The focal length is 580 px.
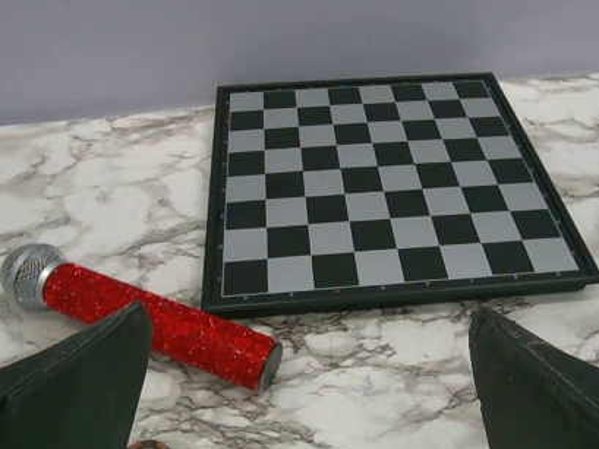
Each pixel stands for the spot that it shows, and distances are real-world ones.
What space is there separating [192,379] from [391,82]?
405 millimetres

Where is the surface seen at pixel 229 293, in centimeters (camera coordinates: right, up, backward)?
(-5.4, -5.4, -44.7)

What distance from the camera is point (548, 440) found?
93 millimetres

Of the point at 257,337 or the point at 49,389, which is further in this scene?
the point at 257,337

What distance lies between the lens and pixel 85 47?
618 millimetres

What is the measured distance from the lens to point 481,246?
1.537 feet

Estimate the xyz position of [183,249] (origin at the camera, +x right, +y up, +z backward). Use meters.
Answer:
(-0.101, -0.022, -0.511)

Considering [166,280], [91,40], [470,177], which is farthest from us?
[91,40]

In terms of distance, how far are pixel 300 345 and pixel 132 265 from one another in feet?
0.55

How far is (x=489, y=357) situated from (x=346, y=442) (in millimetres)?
274

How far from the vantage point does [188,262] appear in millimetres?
499

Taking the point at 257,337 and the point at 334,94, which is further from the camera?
the point at 334,94

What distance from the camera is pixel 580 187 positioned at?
21.47 inches

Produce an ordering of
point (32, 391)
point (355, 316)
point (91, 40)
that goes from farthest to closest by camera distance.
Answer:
point (91, 40) → point (355, 316) → point (32, 391)

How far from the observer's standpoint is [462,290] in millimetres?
439

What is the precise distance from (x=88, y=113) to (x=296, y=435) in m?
0.46

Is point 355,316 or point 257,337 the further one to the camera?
point 355,316

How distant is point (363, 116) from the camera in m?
0.61

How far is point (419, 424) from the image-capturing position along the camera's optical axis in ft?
1.25

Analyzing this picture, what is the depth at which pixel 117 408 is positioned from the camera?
0.13 meters

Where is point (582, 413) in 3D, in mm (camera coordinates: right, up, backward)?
(42, -28, -81)

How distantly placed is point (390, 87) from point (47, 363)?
0.59 m

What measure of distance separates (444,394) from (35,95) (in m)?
0.53
